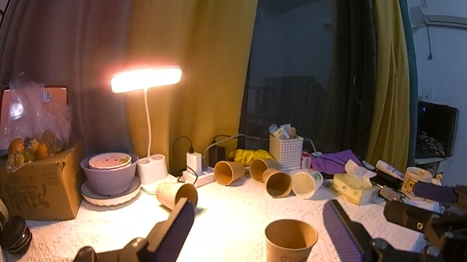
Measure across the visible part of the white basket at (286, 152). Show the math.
Physical size ≈ 11.8 cm
Edge pixels: (269, 152), (301, 153)
Size in the image = sqrt((301 - 269)^2 + (153 - 152)^2) = 32 px
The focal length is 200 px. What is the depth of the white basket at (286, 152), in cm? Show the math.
Depth = focal length * physical size / size in the image = 200 * 11.8 / 32 = 73.8 cm
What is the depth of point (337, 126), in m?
1.284
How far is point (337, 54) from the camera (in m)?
1.195
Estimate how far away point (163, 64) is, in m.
0.458
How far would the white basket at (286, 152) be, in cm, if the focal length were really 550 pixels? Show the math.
Depth = focal length * physical size / size in the image = 550 * 11.8 / 32 = 202.8 cm
